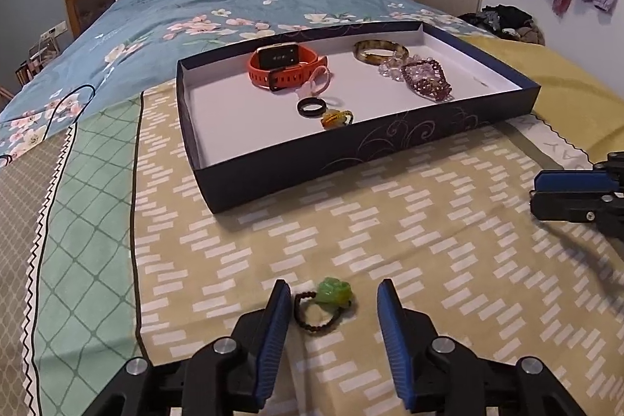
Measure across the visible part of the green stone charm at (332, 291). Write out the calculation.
Real size ~ 1.5 cm
Endpoints: (316, 288), (352, 295)
Apparent size = sqrt((352 - 316)**2 + (295 - 288)**2) = 37 px
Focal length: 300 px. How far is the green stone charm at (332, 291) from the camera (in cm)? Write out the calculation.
Distance from the camera = focal length * real size / apparent size = 300 * 1.5 / 37 = 12.2 cm
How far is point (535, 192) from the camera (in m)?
0.15
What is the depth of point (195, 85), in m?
0.26
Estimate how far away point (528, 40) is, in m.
1.20
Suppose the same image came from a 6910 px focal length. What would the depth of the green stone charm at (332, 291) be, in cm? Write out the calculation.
Distance from the camera = focal length * real size / apparent size = 6910 * 1.5 / 37 = 280.1 cm
